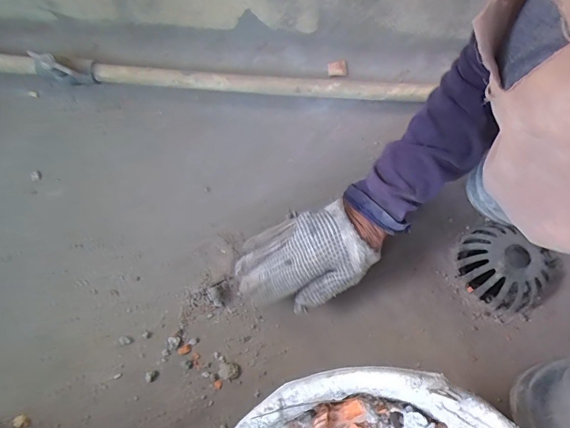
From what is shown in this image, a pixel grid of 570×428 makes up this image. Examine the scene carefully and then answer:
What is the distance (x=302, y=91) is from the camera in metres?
0.523

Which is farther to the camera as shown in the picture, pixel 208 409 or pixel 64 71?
pixel 64 71

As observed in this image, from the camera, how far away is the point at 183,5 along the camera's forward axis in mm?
515

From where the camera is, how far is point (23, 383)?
0.412 metres

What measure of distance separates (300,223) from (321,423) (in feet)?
0.663

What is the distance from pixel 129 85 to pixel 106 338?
0.358 meters

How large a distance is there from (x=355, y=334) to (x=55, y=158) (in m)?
0.482

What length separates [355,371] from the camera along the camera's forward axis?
255mm

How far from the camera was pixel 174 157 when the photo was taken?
528mm

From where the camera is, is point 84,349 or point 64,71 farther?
point 64,71

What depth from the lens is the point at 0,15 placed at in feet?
1.781

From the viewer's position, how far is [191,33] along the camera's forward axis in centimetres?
55.6

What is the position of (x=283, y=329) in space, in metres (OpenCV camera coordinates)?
(-0.002, 0.137, 0.427)

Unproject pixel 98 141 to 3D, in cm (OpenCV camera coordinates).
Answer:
(-27.8, -10.8, 53.9)

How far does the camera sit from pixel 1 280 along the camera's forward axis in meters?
0.451

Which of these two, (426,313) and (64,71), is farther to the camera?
(64,71)

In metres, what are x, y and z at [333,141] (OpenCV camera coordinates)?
(0.073, -0.107, 0.534)

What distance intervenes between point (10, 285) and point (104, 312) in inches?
4.95

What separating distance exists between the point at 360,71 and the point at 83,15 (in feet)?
1.402

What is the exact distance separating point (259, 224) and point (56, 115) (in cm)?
37.0

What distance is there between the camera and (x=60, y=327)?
1.419 feet
